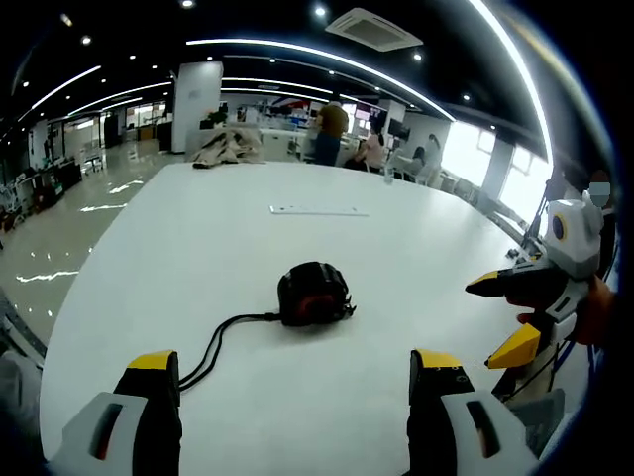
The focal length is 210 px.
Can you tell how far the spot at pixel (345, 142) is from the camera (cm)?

332.2 cm, roughly.

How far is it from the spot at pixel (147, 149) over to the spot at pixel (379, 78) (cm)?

Around 618.6 cm.

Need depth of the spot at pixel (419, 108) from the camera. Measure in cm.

Roughly 460.4 cm from the viewpoint.

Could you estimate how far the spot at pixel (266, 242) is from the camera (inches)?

16.5 in.

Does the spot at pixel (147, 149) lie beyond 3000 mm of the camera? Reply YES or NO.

YES

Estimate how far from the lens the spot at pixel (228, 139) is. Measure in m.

The spot at pixel (228, 139) sits about 1.013 m away.

